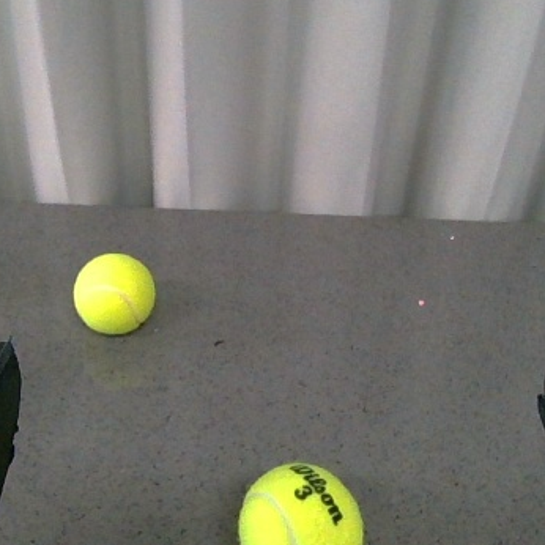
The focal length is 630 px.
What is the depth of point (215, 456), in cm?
42.5
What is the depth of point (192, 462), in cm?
42.1
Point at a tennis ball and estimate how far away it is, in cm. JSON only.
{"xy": [301, 522], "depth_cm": 31.4}
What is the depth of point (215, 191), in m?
0.727
